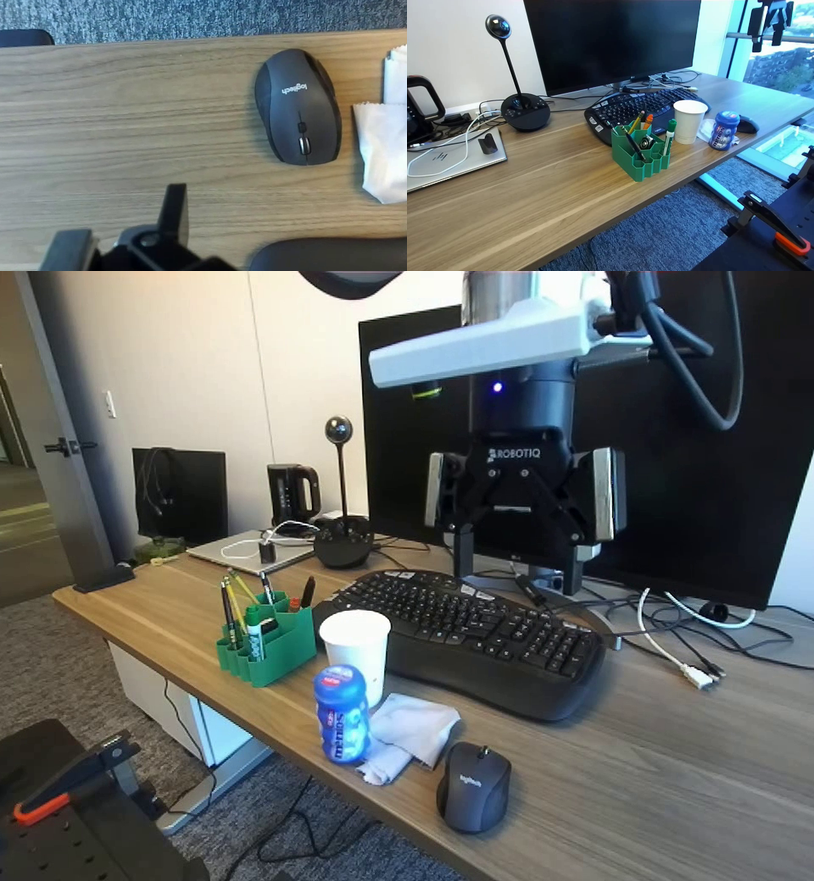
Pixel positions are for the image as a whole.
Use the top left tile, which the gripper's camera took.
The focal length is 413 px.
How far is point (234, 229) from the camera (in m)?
0.41
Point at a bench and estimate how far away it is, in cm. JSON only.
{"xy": [53, 149], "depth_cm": 41.1}
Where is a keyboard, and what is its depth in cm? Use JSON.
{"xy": [345, 260], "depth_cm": 39.2}
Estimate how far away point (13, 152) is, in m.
0.41
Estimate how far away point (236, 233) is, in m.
0.41
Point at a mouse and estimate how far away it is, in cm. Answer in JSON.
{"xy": [298, 110], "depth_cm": 34.3}
